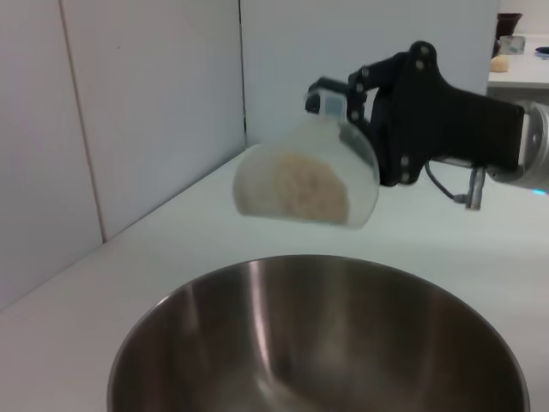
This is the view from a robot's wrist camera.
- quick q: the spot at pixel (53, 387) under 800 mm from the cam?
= Yes.
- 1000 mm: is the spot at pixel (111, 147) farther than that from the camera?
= No.
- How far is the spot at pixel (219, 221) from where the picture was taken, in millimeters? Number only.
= 646
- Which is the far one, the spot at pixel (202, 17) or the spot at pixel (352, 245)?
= spot at pixel (202, 17)
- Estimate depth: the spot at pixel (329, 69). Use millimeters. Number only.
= 840
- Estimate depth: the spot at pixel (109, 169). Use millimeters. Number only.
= 592
